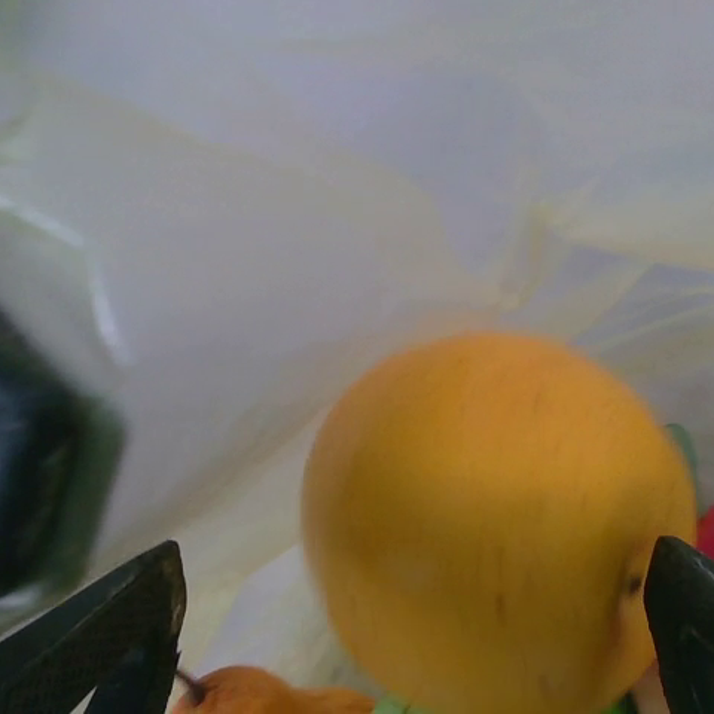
1. Tell me how far the end effector's fingertips are from the yellow-orange fruit @ (494, 521).
1.9 centimeters
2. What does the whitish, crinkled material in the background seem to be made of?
Thin, translucent plastic
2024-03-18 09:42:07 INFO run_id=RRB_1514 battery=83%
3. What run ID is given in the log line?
The run ID is RRB_1514.
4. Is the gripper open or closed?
It is open.
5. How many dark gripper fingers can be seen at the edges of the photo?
Two dark gripper fingers can be seen.
